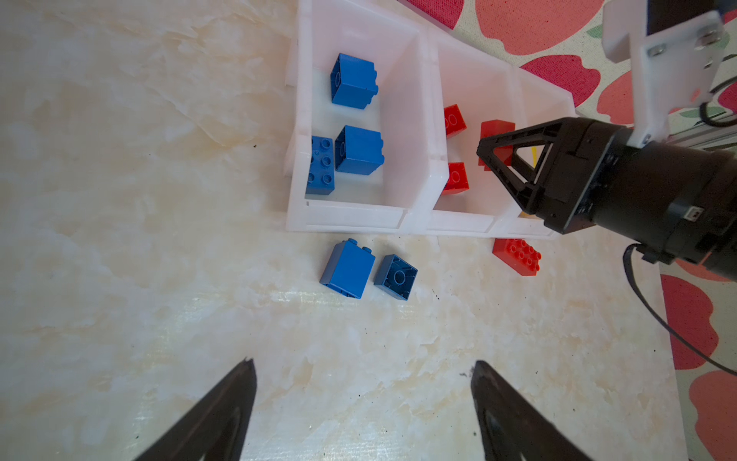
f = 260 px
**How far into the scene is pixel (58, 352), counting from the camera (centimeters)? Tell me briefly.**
The depth of pixel (58, 352) is 16.3 centimeters.

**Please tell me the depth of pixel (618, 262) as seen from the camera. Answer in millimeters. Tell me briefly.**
Pixel (618, 262) is at a depth of 471 millimeters.

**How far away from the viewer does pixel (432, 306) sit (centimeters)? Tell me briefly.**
The range from the camera to pixel (432, 306) is 28.7 centimeters.

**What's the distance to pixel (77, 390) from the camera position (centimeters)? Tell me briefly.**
Pixel (77, 390) is at a depth of 16.4 centimeters.

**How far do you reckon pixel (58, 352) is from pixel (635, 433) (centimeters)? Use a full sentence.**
Pixel (635, 433) lies at a distance from pixel (58, 352) of about 70.6 centimeters.

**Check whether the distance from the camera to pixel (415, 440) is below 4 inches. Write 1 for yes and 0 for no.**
0

